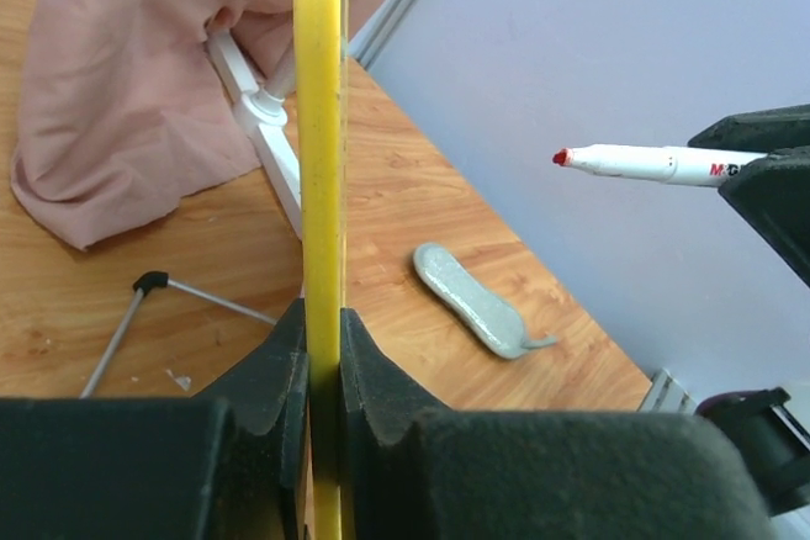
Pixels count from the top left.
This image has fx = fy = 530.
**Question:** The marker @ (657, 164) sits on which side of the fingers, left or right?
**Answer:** right

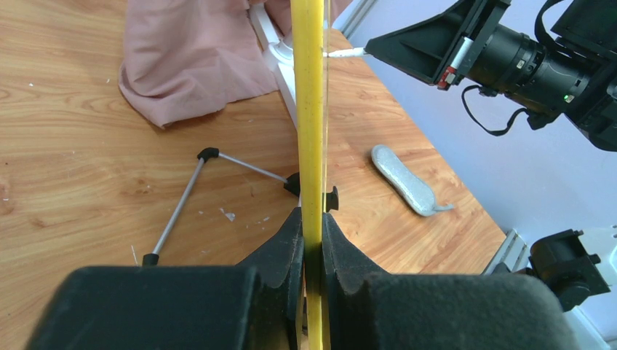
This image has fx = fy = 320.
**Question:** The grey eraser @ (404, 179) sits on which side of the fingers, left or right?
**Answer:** right

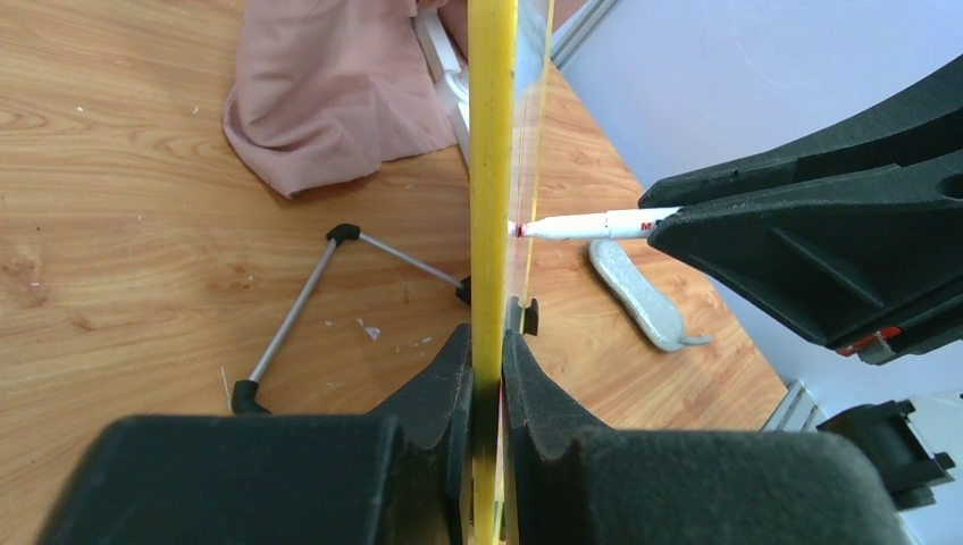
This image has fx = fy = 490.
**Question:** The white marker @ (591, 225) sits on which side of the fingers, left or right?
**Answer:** right

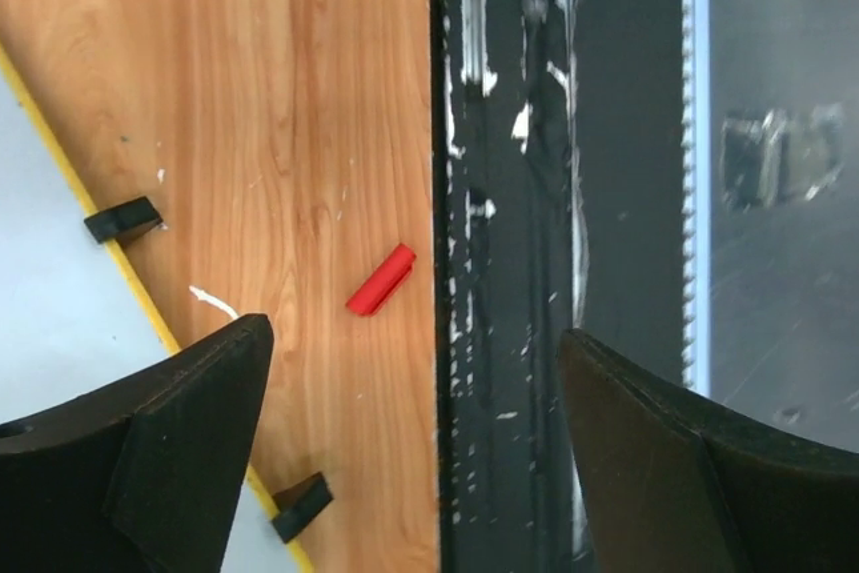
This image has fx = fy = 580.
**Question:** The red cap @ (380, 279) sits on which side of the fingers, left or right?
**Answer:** left

